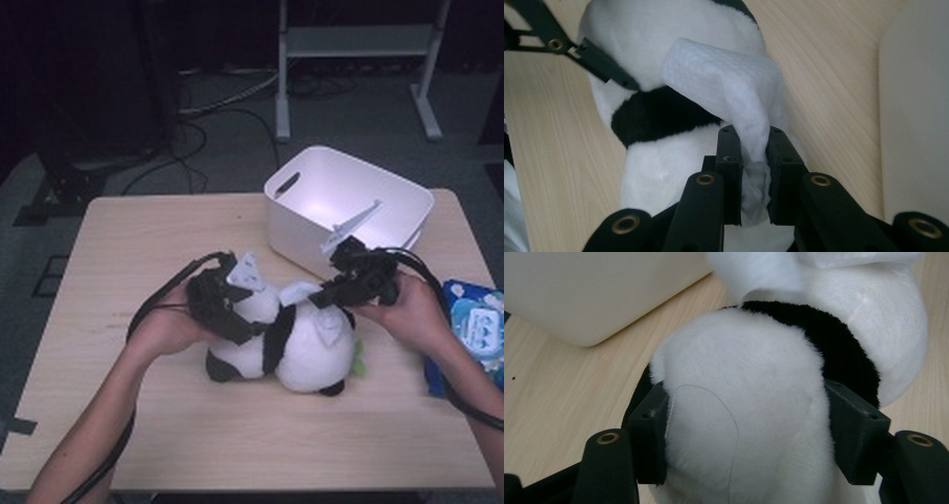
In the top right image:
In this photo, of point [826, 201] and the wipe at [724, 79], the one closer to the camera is point [826, 201].
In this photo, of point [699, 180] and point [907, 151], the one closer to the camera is point [699, 180].
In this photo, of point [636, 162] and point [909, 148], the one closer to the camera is point [636, 162].
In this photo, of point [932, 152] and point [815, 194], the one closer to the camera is point [815, 194].
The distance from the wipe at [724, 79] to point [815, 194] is 2.1 inches.
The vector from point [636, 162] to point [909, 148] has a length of 7.8 inches.
